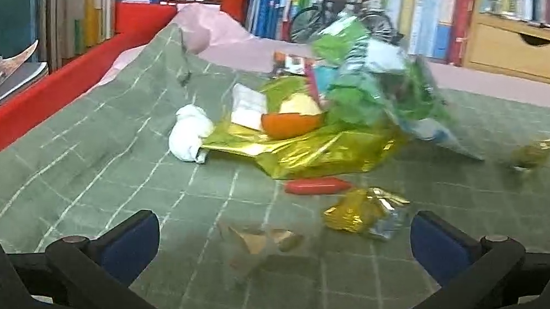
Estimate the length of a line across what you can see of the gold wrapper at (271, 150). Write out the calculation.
Physical size ≈ 13.6 cm
Endpoints: (203, 148), (388, 154)
Apparent size = sqrt((388 - 203)^2 + (154 - 148)^2) = 185 px
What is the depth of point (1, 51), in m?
0.347
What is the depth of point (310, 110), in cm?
28.5
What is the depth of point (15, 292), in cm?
6.2
